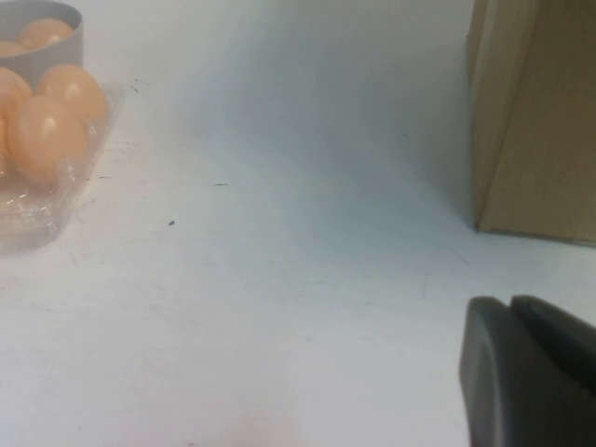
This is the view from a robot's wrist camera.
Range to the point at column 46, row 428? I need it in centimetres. 23.4 centimetres
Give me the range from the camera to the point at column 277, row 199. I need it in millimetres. 341 millimetres
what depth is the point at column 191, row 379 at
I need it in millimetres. 248 millimetres
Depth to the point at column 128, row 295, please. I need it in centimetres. 28.7 centimetres
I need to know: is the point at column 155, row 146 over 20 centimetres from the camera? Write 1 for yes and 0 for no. 1
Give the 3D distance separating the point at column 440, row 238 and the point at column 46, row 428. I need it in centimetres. 21.2 centimetres
